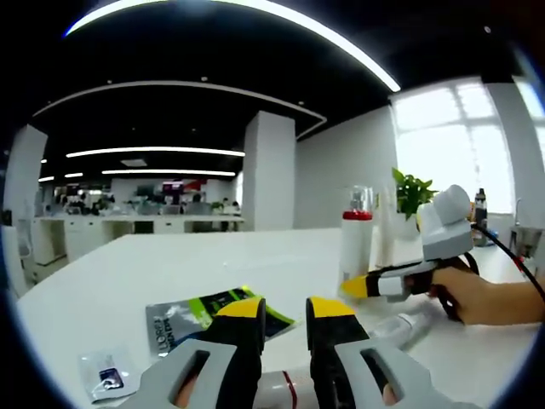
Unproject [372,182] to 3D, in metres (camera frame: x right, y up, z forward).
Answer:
(1.358, 0.487, 2.425)

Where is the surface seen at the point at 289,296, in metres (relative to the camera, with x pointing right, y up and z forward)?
(0.013, -0.122, 0.254)

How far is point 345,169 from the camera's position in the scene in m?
2.895

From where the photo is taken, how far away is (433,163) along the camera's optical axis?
1.595m

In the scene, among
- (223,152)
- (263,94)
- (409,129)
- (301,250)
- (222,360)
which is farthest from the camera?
(223,152)

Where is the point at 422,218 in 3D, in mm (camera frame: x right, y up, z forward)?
(160, -3, 159)

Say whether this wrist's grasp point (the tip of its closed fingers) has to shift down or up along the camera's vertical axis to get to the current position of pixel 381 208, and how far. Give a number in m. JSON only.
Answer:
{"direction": "up", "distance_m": 0.063}

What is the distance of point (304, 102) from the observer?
8.362ft

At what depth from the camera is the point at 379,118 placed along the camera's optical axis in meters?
2.208

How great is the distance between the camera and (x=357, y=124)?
8.540 feet

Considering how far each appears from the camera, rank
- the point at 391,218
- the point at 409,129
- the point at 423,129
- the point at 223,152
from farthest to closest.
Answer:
the point at 223,152 → the point at 409,129 → the point at 423,129 → the point at 391,218

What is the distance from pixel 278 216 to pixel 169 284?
265.2 cm

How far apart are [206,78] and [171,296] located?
263.7 cm

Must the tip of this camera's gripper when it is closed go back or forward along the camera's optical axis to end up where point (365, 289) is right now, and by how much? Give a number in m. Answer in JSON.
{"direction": "forward", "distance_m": 0.070}

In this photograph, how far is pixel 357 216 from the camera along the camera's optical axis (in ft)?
0.757

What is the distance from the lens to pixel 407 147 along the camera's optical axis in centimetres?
190.1

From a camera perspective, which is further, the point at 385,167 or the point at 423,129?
the point at 385,167

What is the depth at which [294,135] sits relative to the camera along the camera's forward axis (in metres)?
3.032

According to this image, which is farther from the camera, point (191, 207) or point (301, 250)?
point (191, 207)

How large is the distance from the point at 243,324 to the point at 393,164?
2.668m

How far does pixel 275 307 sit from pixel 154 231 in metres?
2.181

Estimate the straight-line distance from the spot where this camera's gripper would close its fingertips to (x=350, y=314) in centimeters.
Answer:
6.0

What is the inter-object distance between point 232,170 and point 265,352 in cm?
528.0

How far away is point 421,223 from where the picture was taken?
0.159 metres

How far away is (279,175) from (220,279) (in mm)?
2710

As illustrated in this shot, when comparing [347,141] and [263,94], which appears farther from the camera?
[347,141]

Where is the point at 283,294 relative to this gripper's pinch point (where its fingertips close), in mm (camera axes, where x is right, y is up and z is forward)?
(5, -71, 136)
